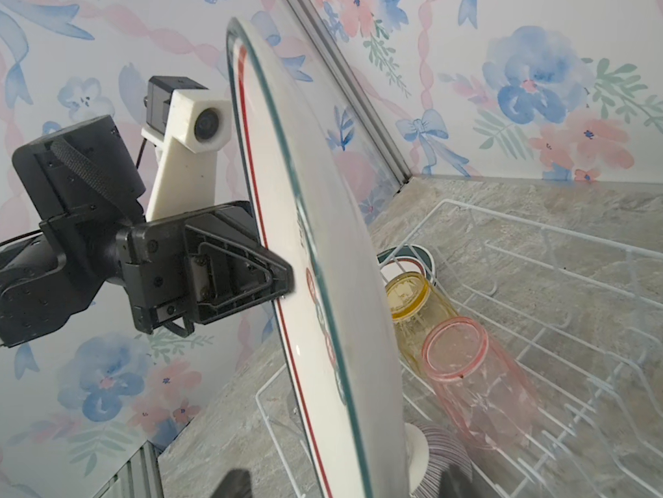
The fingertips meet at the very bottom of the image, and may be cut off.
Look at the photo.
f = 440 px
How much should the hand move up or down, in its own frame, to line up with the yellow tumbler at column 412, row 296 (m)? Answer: 0.174 m down
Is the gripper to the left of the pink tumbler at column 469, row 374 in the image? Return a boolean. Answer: True
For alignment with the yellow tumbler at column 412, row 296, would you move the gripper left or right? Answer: Right
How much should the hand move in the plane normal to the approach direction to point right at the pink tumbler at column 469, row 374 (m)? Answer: 0.110 m right, then 0.175 m down
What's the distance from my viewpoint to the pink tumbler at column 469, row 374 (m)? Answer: Roughly 0.374 m
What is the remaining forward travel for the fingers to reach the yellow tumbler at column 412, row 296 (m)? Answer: Roughly 0.338 m
